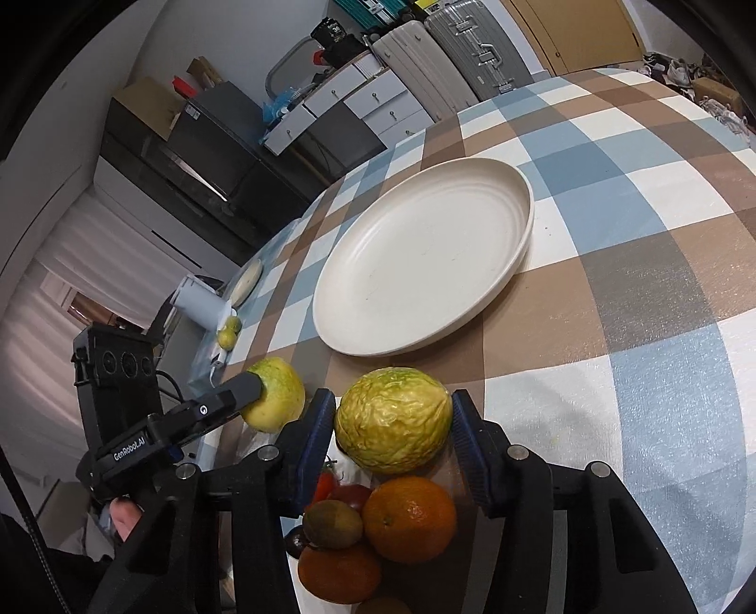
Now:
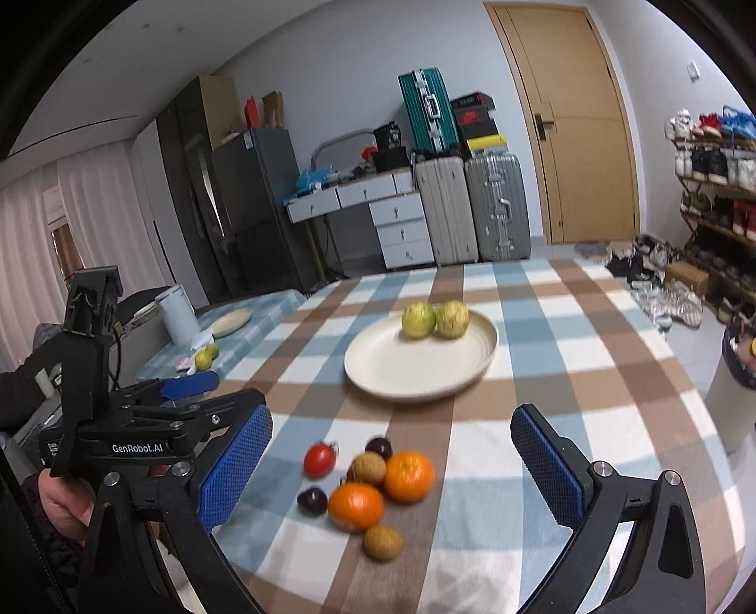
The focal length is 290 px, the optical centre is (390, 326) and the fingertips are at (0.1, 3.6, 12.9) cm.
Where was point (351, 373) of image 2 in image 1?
[325, 321]
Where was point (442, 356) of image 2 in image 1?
[453, 244]
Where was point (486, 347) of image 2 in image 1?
[518, 210]
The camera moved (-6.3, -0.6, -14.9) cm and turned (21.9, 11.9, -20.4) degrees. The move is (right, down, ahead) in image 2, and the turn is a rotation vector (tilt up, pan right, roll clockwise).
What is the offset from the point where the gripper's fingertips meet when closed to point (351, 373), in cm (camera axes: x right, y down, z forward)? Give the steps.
Match in image 1: (325, 321)
Lens distortion: small
Without the rotation = (325, 321) rotated by (-21.9, -11.9, 20.4) degrees = (238, 400)
Parallax in x = 238 - 351 = -113 px
Pixels from centre = 238 - 390 = -152 px
Depth = (focal length × move right - pixels from centre × move ahead) / parallax = (290 × (-6.3) - (-152) × (-14.9)) / (-113) = (-1827 - 2264.8) / (-113) = -4091.8 / (-113) = 36.2 cm
Right of the camera ≈ -5.0 cm
Down from the camera ≈ 6.0 cm
Offset = (right, down, depth) - fingertips = (-5.0, 6.0, 36.2) - (0.1, 3.6, 12.9) = (-5.1, 2.4, 23.3) cm
Between the fingers? no
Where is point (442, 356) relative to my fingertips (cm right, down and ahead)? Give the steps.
Match in image 1: (453, 244)
Lens distortion: small
Without the rotation = (453, 244) rotated by (-21.9, -11.9, 20.4) degrees = (396, 371)
Parallax in x = 396 - 442 = -46 px
Pixels from centre = 396 - 390 = 6 px
Depth = (focal length × move right - pixels from centre × move ahead) / parallax = (290 × (-6.3) - 6 × (-14.9)) / (-46) = (-1827 - (-89.4)) / (-46) = -1737.6 / (-46) = 37.8 cm
Right of the camera ≈ 6.9 cm
Down from the camera ≈ 4.0 cm
Offset = (right, down, depth) - fingertips = (6.9, 4.0, 37.8) - (0.1, 3.6, 12.9) = (6.8, 0.4, 24.9) cm
Between the fingers? no
